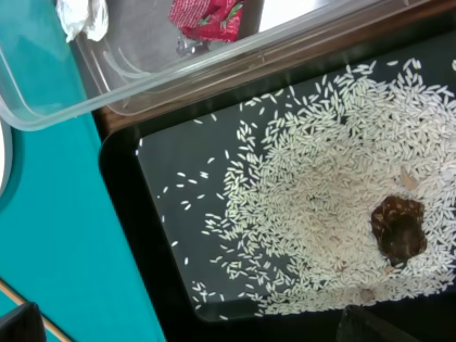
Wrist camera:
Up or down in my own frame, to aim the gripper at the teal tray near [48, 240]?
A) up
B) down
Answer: B
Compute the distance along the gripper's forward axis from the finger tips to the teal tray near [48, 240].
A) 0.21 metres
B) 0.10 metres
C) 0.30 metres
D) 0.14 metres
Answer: A
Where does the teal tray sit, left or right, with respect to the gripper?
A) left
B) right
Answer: A
